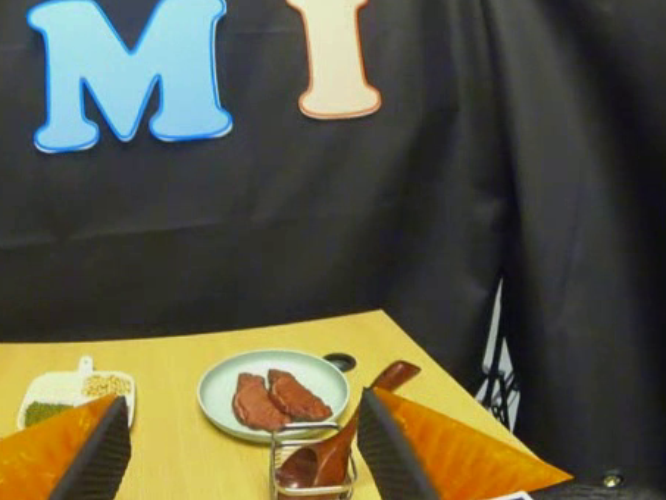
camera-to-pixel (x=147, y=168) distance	30 in
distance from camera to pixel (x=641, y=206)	28 in
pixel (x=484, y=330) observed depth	40 in
